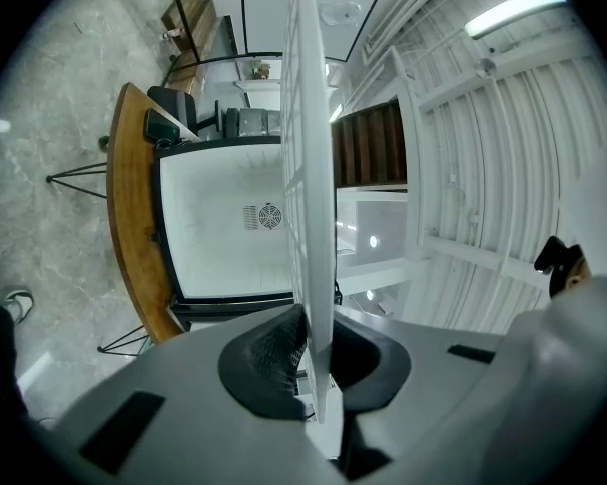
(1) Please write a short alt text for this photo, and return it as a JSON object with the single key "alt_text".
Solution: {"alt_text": "Sideways fisheye view from a gripper holding a white rack near an open white-lined container on a brown table."}
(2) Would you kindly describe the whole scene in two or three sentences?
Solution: This is a wide-angle, sideways view of a bright indoor space with a grey floor and a white ceiling with exposed beams and pipes. A gripper with dark fingertips holds a thin white rack or panel in front of an open, white-lined container with a dark rim, next to a brown table. Part of a person wearing something dark on their head is visible at the right edge, and a shoe can be seen at the left.
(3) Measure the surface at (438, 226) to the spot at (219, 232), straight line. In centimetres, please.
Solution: Approx. 207.5cm.
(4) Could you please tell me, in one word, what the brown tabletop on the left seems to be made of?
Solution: Wood
